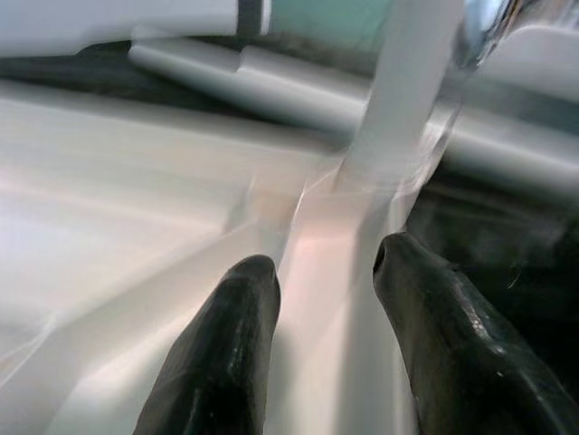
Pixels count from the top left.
How far is point (x=313, y=420) from where the picture was taken in inches? No need to be exact. Say it as you would aloud.
=> four inches
In this image, which is closer: point (x=450, y=312) or point (x=374, y=215)?
=> point (x=450, y=312)
depth of point (x=486, y=304)
Measure in inches. No need to be exact. Say it as you would aloud.
=> three inches
Is it point (x=417, y=386) or point (x=345, y=376) that's farther from the camera?
=> point (x=345, y=376)
Measure how far point (x=313, y=420) and point (x=528, y=350) are from each other. Measure in inches. No need to be exact. Say it as you would aloud.
=> three inches
